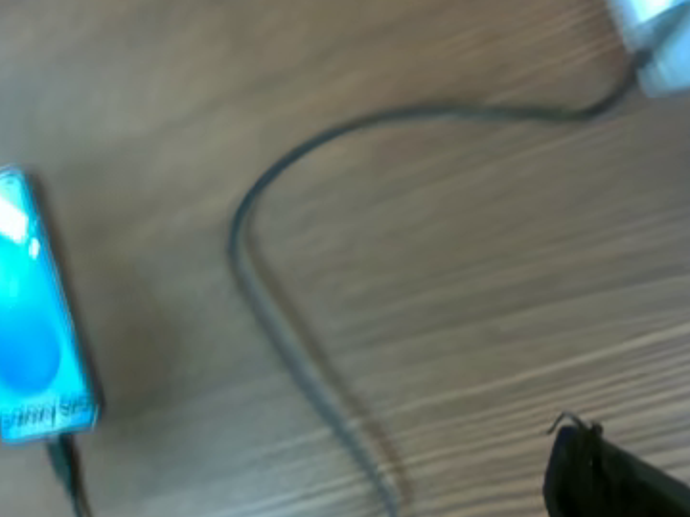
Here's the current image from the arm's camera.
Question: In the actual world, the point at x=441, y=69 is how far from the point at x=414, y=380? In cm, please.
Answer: 14.6 centimeters

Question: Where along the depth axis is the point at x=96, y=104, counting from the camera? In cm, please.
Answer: 31.3 centimeters

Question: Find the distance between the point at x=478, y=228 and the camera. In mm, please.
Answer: 296 millimeters

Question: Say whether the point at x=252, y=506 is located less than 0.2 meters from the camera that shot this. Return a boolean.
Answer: False

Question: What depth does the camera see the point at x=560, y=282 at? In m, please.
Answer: 0.294 meters

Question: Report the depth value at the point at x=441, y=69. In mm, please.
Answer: 289 millimeters

